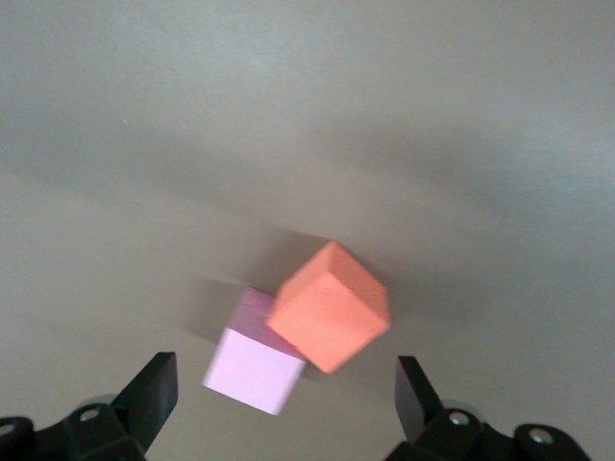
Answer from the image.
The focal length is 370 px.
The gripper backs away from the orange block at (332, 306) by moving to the left.
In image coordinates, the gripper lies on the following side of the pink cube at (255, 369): right.
